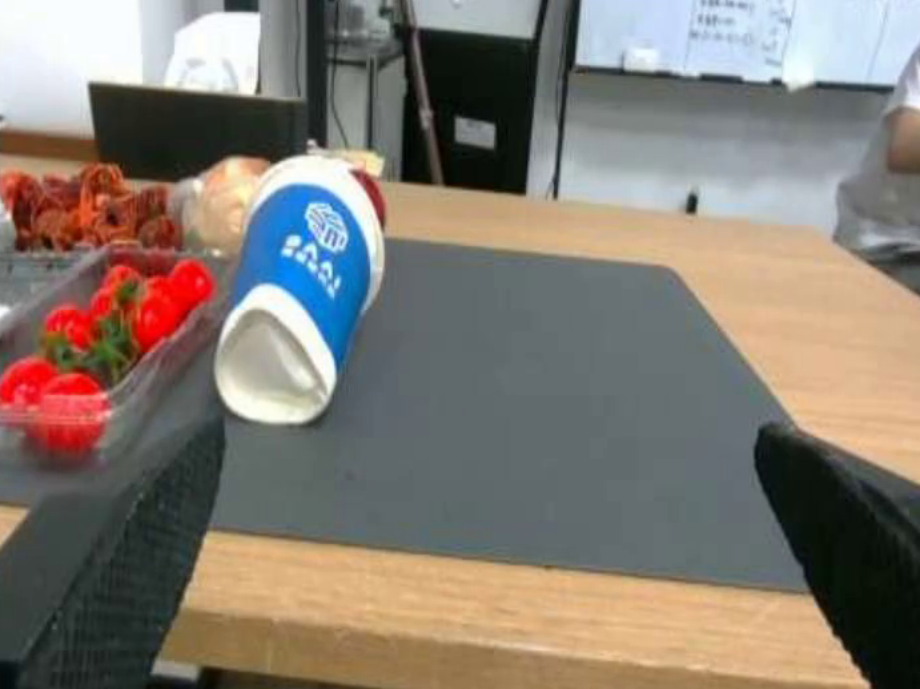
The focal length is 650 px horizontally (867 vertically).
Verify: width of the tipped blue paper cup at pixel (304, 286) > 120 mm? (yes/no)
No.
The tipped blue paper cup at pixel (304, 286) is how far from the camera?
Approx. 0.322 m.
